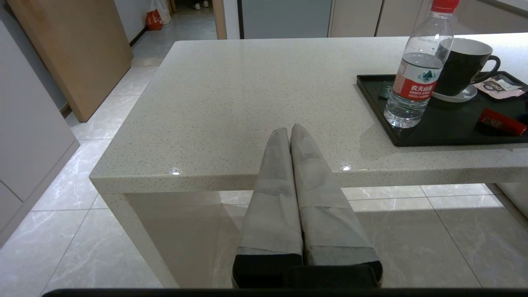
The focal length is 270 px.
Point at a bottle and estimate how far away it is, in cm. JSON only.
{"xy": [427, 48], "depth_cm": 41.6}
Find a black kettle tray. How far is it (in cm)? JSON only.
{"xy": [448, 127], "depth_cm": 51.3}
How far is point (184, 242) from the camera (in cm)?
78.4
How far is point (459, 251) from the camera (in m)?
1.278
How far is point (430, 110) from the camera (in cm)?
55.8
